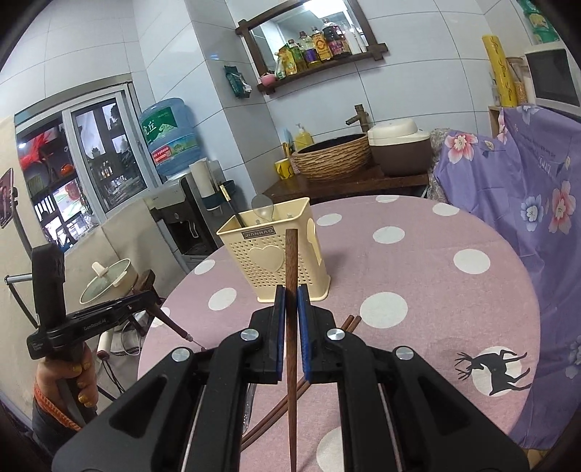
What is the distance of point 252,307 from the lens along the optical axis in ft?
1.291

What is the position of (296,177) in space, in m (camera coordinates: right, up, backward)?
(0.028, 0.313, -1.189)

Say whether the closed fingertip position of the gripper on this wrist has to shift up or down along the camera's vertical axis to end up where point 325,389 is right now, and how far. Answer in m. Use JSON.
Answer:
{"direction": "down", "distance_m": 0.146}

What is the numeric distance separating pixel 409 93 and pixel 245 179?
974 mm

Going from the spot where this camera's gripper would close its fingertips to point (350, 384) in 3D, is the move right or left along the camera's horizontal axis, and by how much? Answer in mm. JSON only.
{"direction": "right", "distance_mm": 17}

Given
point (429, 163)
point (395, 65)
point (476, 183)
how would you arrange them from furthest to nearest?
point (395, 65) > point (429, 163) > point (476, 183)

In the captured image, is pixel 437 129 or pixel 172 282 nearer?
pixel 437 129

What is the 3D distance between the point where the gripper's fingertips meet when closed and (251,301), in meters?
0.306

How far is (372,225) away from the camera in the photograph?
19.79 inches

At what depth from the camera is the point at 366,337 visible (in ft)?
0.857

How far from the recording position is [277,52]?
39.19 inches

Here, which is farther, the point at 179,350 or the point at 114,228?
the point at 114,228

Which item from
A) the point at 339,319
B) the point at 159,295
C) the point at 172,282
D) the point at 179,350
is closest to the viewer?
the point at 179,350

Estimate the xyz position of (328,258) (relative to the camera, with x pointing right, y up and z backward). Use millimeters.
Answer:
(77, -49, -452)

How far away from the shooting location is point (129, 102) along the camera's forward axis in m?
0.887

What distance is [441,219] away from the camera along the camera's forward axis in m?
0.415

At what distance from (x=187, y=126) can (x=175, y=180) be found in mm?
295

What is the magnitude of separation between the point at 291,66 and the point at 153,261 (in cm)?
129.4

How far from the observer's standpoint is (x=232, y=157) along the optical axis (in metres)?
1.047

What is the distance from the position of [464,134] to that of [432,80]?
0.498 meters

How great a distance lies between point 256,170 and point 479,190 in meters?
1.009

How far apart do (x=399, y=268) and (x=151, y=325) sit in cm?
54.9

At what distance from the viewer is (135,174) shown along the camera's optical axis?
41.03 inches

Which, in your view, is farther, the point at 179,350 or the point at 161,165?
the point at 161,165

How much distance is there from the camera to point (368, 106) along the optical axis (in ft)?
3.278

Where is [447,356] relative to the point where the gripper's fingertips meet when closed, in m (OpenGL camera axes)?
(0.183, -0.106, -0.055)

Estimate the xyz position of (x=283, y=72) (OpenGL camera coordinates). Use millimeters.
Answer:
(-39, 877, -981)
